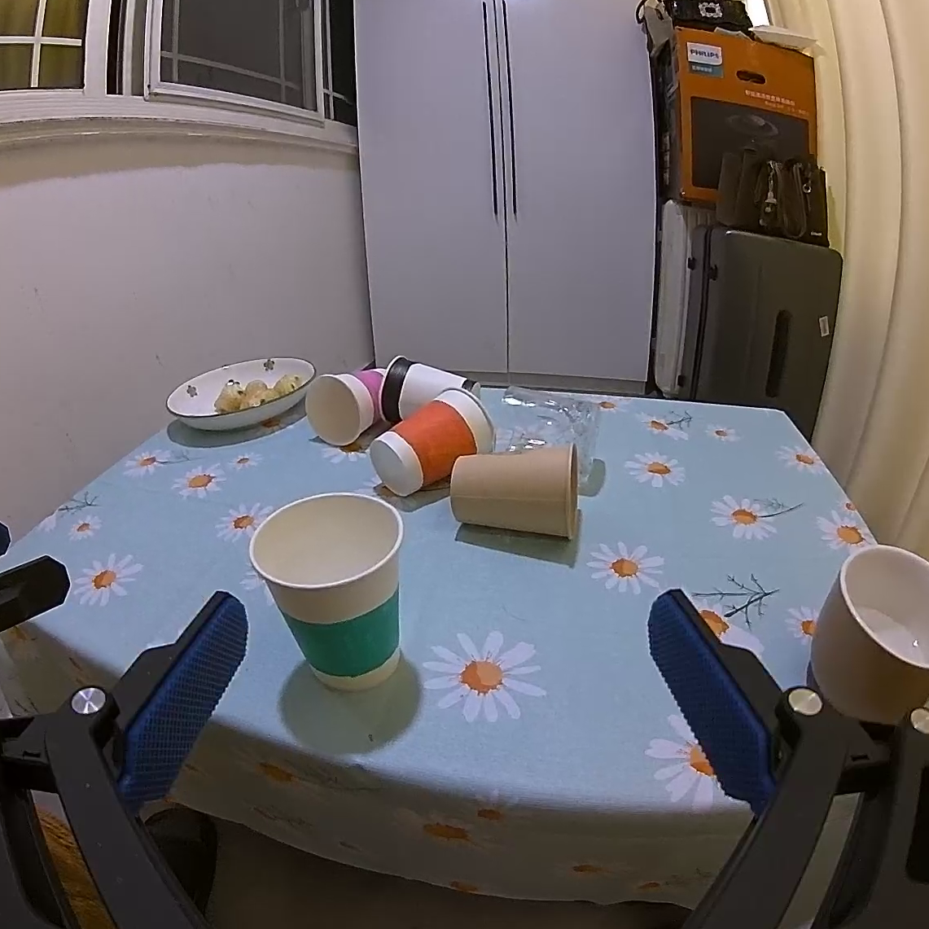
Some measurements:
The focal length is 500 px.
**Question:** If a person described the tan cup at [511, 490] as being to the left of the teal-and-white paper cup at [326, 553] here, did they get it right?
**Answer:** No

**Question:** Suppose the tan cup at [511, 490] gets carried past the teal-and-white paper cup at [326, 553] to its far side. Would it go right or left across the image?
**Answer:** Left

